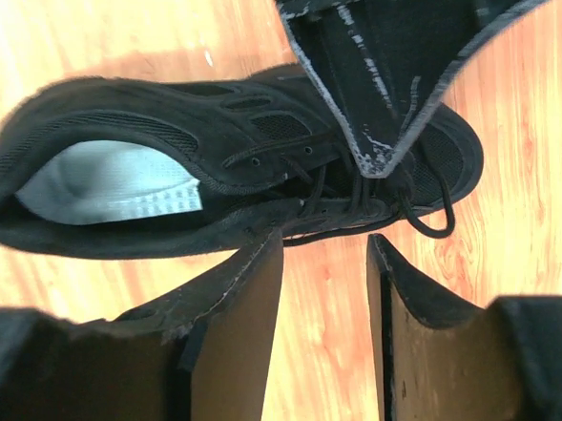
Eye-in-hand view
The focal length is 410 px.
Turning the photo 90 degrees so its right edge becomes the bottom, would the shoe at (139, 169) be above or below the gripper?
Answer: above
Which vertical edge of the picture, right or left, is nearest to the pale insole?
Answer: left
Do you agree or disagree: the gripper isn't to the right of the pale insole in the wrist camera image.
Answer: disagree
